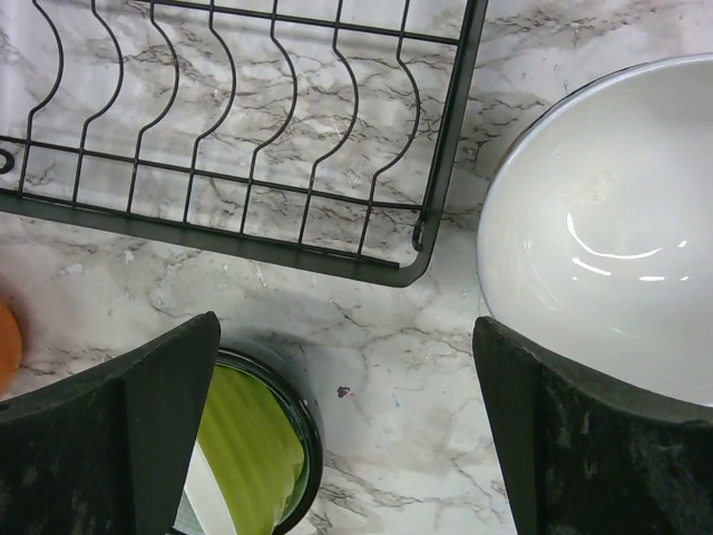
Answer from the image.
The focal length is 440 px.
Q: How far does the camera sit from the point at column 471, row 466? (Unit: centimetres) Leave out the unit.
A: 29.9
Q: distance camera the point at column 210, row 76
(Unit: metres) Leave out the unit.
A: 0.269
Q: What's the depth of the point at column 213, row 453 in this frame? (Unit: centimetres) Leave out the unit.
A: 18.5
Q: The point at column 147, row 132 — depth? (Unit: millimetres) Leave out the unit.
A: 278
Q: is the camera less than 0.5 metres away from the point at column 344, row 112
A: Yes.
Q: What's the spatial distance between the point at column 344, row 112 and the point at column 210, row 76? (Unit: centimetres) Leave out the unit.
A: 8.7
